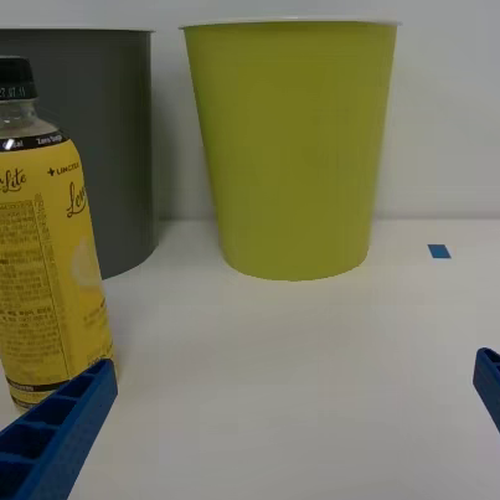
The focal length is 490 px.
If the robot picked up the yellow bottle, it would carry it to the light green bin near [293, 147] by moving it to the right in the frame.
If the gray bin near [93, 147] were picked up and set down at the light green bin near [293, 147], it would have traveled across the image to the right.
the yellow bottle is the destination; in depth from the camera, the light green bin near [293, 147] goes closer
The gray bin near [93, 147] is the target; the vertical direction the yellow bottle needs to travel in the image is up.
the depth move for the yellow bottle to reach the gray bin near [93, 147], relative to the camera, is farther
